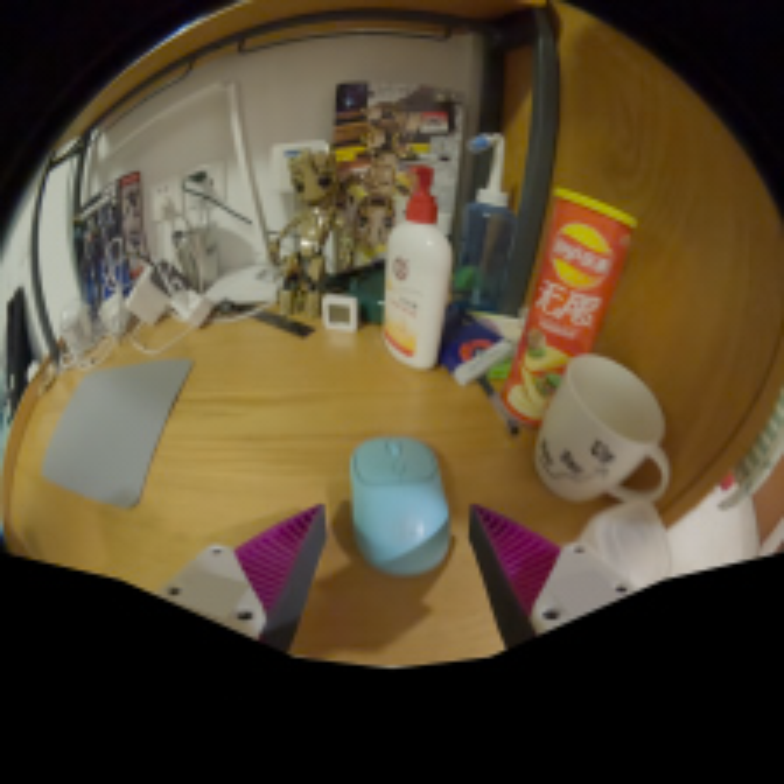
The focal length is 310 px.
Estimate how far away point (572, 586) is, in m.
0.07
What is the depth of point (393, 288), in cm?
28.9
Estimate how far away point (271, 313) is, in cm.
40.5
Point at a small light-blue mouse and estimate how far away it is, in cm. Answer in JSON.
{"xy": [400, 512], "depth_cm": 17.4}
